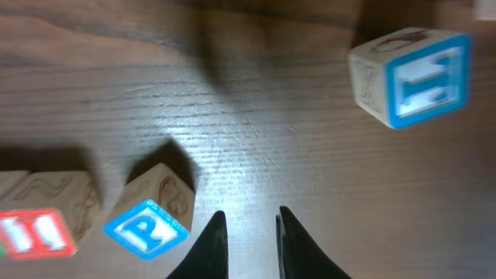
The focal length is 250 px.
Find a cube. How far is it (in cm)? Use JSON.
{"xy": [50, 205], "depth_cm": 11.2}
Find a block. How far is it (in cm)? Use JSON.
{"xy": [411, 66], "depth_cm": 9.2}
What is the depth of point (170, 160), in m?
0.14
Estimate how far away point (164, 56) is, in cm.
11.3
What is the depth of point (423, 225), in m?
0.18
